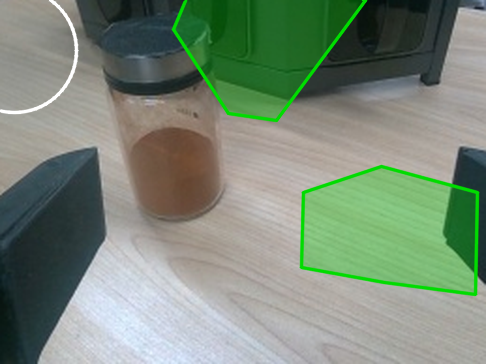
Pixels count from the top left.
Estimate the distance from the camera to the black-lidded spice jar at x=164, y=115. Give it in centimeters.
23.6cm
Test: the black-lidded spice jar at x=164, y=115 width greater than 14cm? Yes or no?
No
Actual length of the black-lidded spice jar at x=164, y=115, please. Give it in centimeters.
13.5cm
